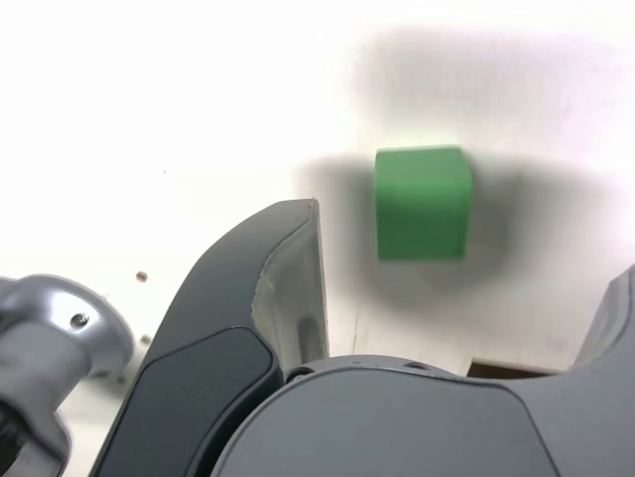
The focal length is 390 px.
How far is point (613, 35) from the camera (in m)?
0.151
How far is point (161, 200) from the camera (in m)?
0.231
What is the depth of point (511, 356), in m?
0.249
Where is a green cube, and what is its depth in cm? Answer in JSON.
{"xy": [422, 184], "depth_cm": 15.8}
